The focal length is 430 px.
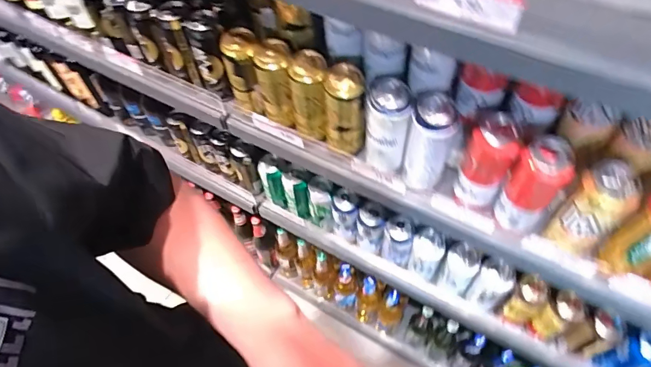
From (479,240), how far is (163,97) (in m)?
0.701

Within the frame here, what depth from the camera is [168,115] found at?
43.61 inches

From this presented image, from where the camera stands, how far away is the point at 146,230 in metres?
0.372

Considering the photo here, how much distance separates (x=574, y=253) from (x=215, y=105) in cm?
67.4

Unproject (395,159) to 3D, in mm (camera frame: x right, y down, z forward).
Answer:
(115, -40, 702)

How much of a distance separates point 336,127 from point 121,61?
55.3cm

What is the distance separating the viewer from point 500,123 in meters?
0.591

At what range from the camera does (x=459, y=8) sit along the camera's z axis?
416mm

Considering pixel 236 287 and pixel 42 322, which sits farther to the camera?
pixel 236 287

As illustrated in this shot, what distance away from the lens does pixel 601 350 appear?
804 millimetres

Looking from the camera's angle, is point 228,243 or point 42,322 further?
point 228,243

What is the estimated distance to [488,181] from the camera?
63.7 cm

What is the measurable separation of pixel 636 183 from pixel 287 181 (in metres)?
0.665

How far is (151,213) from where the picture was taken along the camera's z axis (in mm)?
371

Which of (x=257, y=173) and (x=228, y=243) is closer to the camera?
(x=228, y=243)

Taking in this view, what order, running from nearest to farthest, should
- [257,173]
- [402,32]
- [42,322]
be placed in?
[42,322], [402,32], [257,173]

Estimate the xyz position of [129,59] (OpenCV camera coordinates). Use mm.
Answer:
(-427, -268, 929)

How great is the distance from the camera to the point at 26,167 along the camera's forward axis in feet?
0.741

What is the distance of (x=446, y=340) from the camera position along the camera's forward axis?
116.8cm

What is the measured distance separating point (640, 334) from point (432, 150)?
52.5cm

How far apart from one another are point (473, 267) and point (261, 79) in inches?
21.42

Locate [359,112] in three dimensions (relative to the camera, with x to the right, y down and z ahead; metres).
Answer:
(0.054, -0.113, 0.679)

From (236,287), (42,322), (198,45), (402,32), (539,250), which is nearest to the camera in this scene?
(42,322)
